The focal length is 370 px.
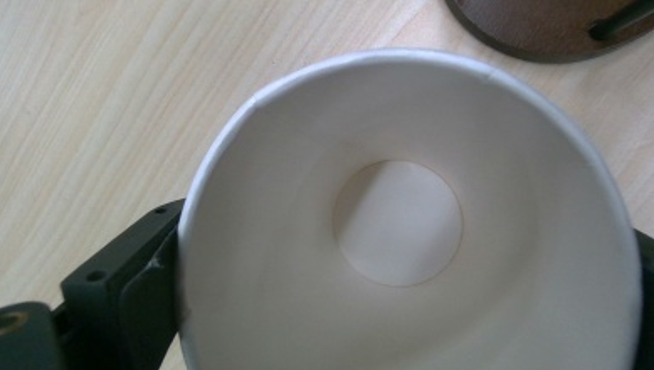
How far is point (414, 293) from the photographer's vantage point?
0.152m

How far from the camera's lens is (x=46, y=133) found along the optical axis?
21.4 centimetres

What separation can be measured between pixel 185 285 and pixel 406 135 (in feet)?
0.239

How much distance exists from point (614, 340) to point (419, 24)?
0.147 meters

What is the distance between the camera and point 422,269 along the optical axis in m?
0.162

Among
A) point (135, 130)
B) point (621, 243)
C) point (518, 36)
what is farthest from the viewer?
point (135, 130)

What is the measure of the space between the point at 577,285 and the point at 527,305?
0.017 metres

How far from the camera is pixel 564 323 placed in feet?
0.247

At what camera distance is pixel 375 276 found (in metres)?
0.166

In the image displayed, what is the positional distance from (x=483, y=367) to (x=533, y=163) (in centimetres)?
5.2

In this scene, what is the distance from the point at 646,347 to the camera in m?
0.062

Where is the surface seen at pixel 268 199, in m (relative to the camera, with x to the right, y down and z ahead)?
(-0.015, 0.004, 0.096)

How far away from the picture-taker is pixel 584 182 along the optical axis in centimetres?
6.6

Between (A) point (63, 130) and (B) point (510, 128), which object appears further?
(A) point (63, 130)

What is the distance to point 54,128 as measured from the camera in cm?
21.3

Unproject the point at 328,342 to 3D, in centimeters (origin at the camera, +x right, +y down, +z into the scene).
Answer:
(0.1, 4.6, 10.6)

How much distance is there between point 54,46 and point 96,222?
0.104 metres

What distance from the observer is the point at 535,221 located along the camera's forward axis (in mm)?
86

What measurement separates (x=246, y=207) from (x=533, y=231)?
0.230ft

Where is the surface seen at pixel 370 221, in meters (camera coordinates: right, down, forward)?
(0.020, 0.016, 0.165)

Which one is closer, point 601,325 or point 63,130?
point 601,325

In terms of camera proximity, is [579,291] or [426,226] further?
[426,226]

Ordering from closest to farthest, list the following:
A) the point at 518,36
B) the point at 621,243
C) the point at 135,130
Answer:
the point at 621,243, the point at 518,36, the point at 135,130
